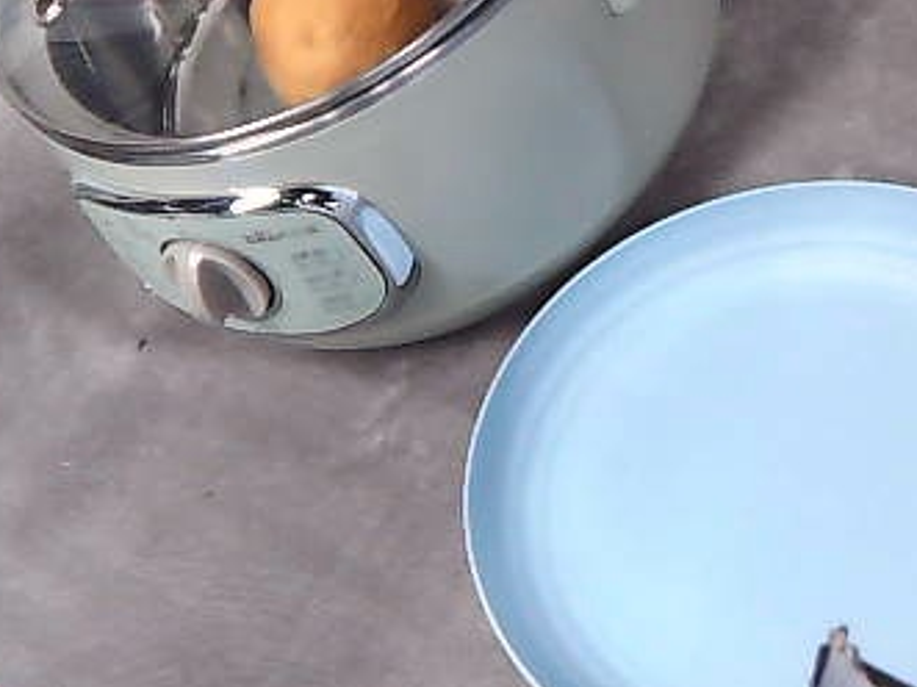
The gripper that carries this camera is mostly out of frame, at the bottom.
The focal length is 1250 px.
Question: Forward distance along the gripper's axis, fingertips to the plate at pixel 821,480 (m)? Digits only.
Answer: 0.237

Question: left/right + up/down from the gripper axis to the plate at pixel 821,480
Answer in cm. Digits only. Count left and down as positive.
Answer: (-13.6, 7.9)

